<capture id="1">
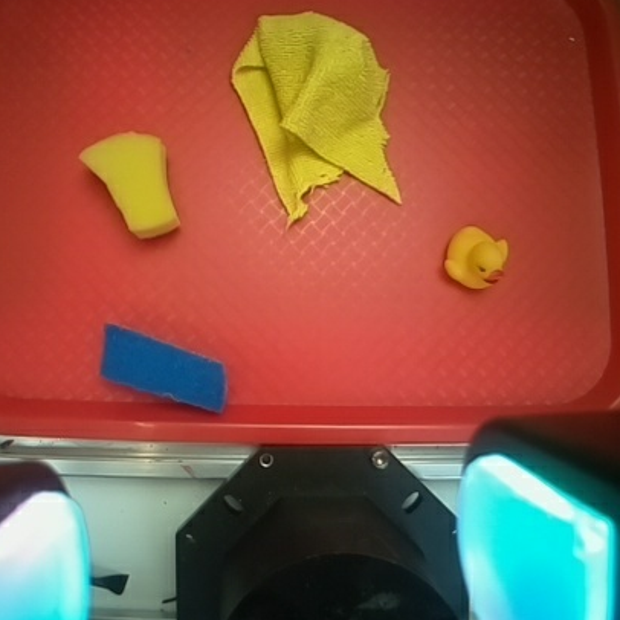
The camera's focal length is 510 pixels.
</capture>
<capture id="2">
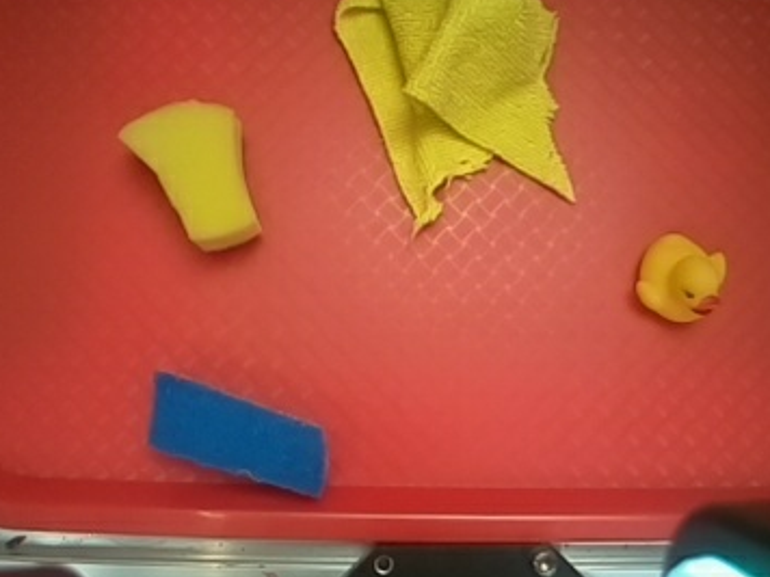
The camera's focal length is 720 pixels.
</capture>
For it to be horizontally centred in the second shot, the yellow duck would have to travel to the left.
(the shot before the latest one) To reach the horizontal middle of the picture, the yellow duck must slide left.
